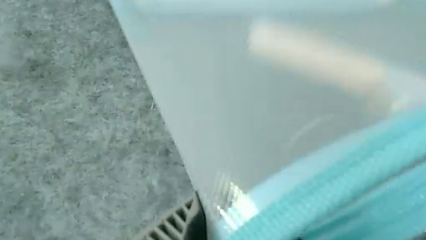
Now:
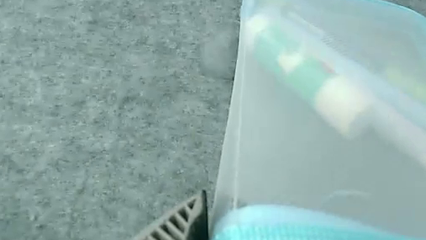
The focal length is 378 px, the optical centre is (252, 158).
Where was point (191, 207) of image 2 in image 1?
on the gripper
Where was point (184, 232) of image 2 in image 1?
on the gripper
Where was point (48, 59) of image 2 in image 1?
out of view
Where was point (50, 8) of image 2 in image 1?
out of view
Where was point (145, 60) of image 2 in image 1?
out of view
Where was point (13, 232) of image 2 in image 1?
out of view
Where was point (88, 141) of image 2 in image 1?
out of view
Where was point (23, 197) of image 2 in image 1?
out of view
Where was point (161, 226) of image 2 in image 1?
on the gripper
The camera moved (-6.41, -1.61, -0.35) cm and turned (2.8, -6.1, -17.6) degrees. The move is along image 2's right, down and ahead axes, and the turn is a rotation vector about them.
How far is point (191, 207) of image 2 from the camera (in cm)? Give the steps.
In image 1: it moves with the camera, so can't triangulate
Estimated depth ≈ 12.3 cm
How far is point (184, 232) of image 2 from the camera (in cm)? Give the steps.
In image 1: it moves with the camera, so can't triangulate
Estimated depth ≈ 10.7 cm
